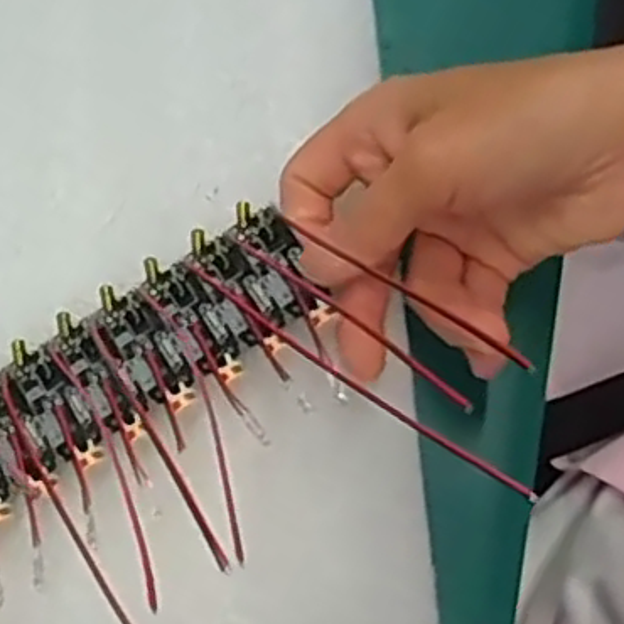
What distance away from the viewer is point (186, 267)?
28.7 centimetres

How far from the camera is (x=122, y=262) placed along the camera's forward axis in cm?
29.4

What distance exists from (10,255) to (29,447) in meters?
0.064

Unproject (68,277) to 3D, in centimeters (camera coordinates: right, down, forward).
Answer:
(-7.6, -1.1, 29.2)

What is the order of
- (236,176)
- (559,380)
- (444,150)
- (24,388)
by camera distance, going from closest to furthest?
(444,150), (24,388), (236,176), (559,380)

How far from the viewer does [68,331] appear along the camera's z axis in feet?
0.931

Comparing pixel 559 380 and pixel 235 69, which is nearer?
pixel 235 69

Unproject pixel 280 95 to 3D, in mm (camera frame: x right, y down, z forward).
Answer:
(-11, -72, 321)

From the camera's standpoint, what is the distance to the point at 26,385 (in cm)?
27.9

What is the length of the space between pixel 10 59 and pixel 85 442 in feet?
0.458

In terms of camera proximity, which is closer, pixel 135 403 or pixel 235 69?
pixel 135 403

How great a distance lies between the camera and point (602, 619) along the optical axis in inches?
14.45

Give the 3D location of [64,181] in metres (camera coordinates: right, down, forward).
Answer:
(-0.081, -0.043, 0.307)

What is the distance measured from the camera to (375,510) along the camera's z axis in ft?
0.930

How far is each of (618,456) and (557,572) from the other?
0.053 m

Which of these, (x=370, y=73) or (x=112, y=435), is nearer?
(x=112, y=435)

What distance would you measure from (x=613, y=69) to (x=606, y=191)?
31 mm

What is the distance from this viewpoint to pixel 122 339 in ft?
0.926

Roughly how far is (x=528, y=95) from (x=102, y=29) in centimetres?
15.9

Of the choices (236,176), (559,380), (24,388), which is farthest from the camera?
(559,380)

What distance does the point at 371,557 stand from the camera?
280 millimetres

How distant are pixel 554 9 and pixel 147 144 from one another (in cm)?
16.1

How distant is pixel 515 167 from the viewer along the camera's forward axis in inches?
9.83
